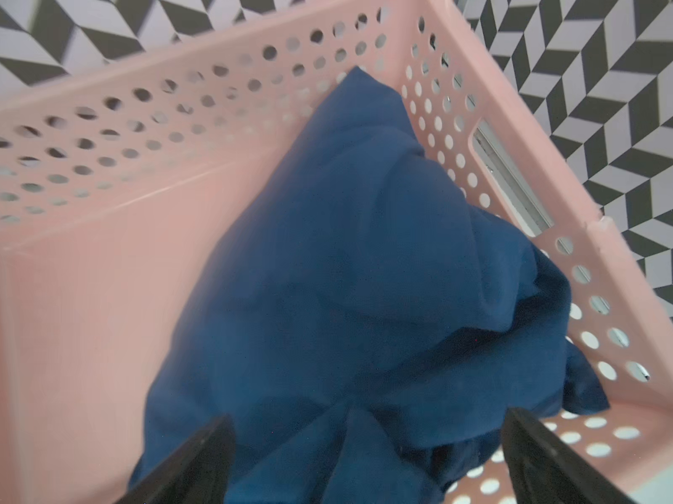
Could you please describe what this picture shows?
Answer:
A crumpled dark blue cloth lies in a pink perforated plastic basket on a surface with a black, white and grey geometric pattern, with dark gripper tips at the bottom edge.
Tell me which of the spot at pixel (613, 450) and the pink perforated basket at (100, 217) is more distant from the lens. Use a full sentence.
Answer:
From the camera's viewpoint, the farther of the spot at pixel (613, 450) and the pink perforated basket at (100, 217) is the pink perforated basket at (100, 217).
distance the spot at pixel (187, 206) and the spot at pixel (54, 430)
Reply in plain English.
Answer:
Straight-line distance, the spot at pixel (187, 206) to the spot at pixel (54, 430): 0.155 m.
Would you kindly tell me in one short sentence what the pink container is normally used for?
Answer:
It is normally used for holding or carrying items such as laundry.
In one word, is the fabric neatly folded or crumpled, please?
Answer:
Crumpled
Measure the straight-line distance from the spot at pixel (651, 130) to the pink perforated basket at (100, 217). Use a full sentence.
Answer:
The real-world distance between the spot at pixel (651, 130) and the pink perforated basket at (100, 217) is approximately 0.398 m.
